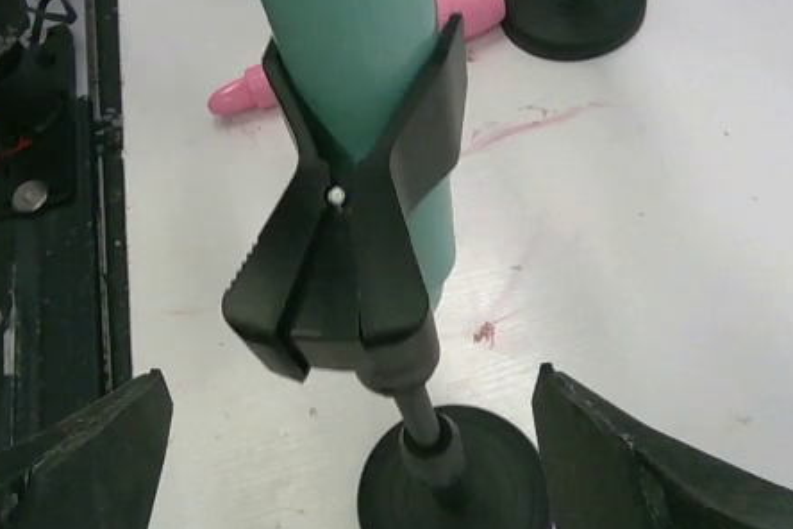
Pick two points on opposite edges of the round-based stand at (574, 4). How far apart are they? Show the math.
Physical size ≈ 10.2 cm
Opposite edges: (506, 4), (645, 4)
Size in pixels = 645 − 506 = 139 px
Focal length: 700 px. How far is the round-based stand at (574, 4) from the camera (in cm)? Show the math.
Distance from the camera = focal length × physical size ÷ size in pixels = 700 × 10.2 ÷ 139 = 51.4 cm
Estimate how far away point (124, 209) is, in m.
0.537
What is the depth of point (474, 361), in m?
0.431
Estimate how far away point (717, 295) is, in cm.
42.3
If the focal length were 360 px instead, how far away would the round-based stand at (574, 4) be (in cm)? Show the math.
Distance from the camera = focal length × physical size ÷ size in pixels = 360 × 10.2 ÷ 139 = 26.4 cm
